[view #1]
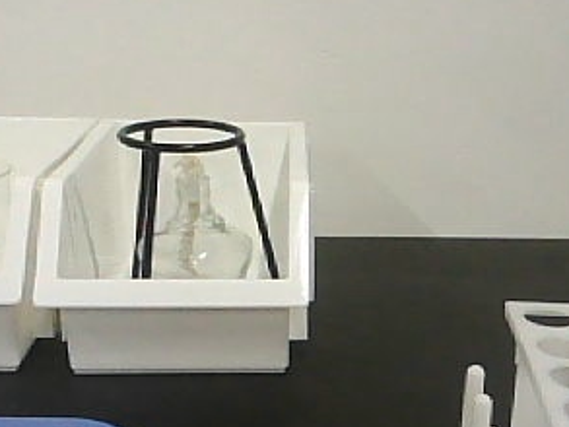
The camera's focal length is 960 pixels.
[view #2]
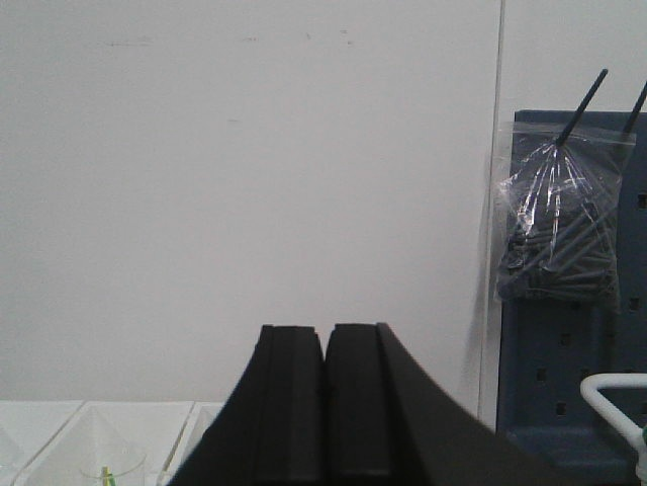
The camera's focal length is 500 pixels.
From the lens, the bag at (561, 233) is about 28.0 inches away.
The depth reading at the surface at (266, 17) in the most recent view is 29.3 inches.
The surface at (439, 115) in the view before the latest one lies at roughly 31.7 inches from the camera.
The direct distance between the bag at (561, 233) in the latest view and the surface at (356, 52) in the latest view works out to 15.6 inches.
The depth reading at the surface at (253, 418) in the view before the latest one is 20.7 inches.
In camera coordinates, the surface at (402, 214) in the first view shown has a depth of 32.6 inches.
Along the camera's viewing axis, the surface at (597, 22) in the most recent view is 29.7 inches out.
